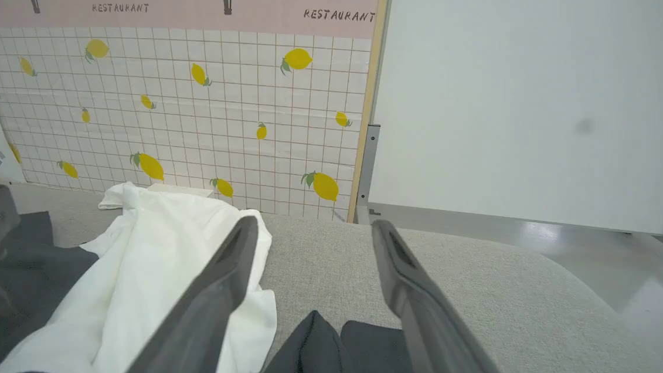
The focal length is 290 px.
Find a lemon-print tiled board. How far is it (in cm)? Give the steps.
Pixel: (218, 110)
Edge pixels: (162, 181), (172, 28)
Apparent size = √((172 - 162)² + (181 - 28)²) = 153 px
True size ≈ 48.2 cm
Distance from the camera = focal length × true size / apparent size = 290 × 48.2 / 153 = 91.4 cm
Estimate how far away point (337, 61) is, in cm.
75.6
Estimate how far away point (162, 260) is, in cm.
29.0
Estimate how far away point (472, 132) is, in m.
0.963
